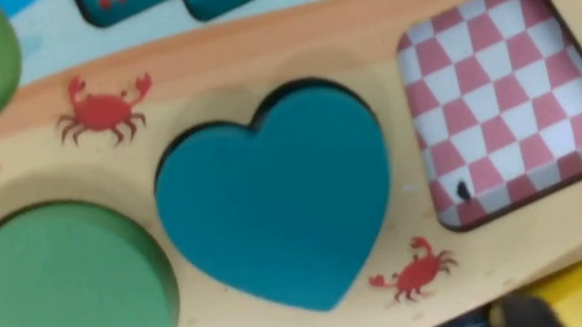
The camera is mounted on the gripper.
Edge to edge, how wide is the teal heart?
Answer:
Just about 3.4 cm.
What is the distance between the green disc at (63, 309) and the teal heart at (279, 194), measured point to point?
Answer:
About 3.8 cm.
